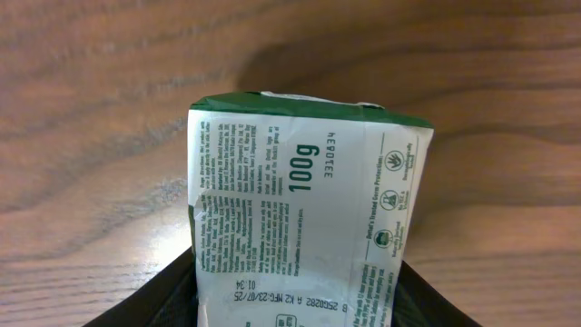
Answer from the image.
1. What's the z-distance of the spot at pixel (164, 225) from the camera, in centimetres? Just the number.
10.3
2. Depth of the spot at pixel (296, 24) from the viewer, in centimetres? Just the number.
8.9
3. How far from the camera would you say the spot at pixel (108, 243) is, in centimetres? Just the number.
10.5
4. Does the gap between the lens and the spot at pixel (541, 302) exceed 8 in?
no
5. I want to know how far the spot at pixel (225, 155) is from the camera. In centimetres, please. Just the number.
6.7
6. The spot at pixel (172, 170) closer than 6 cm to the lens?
no
